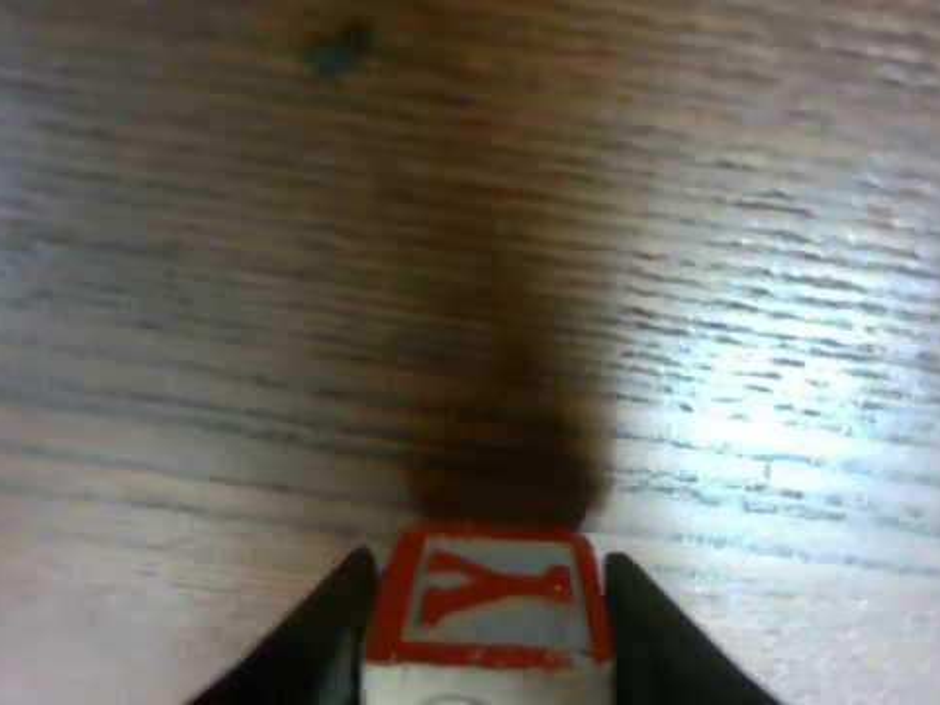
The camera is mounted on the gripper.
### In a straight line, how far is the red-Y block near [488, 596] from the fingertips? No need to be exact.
Roughly 2 cm.

